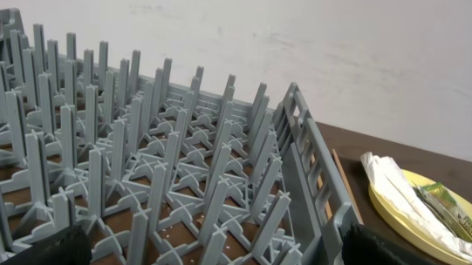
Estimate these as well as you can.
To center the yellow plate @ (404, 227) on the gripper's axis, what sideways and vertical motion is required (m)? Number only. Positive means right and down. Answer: (0.243, 0.183)
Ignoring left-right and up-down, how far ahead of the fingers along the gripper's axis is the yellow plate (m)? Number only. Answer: 0.202
